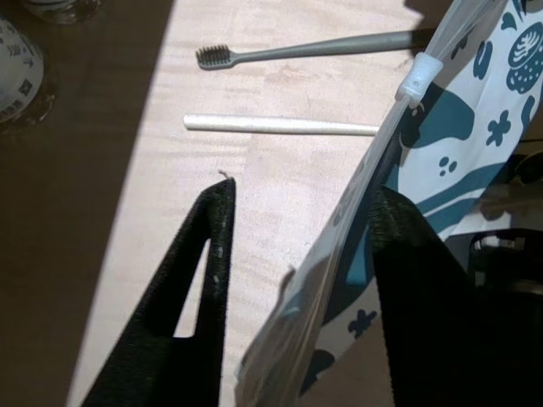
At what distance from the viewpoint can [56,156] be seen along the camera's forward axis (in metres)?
0.33

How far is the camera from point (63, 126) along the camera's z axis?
0.34 metres

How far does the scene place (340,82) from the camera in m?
0.32

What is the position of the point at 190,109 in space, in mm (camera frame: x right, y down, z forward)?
(-56, -64, 326)

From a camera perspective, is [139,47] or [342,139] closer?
[342,139]

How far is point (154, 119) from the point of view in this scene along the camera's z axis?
0.33 meters

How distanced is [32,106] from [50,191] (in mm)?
58

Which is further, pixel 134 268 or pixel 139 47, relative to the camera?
pixel 139 47

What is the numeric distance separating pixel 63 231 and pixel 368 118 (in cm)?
21.4

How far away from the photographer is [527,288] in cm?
78.0

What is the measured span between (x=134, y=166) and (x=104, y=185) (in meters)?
0.02

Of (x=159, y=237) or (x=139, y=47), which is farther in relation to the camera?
(x=139, y=47)

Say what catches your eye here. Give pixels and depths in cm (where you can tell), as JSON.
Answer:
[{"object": "small white slider", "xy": [420, 77]}, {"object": "plain pale stick", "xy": [281, 126], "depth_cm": 30.9}, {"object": "pale wooden tabletop", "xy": [263, 30], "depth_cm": 33.3}]

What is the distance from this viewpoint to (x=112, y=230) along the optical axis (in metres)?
0.31

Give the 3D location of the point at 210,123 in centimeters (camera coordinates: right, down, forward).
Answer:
(-4.0, -5.2, 31.3)

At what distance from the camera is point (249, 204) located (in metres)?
0.30

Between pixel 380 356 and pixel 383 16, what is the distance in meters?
0.22

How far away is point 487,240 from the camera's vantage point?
838 millimetres
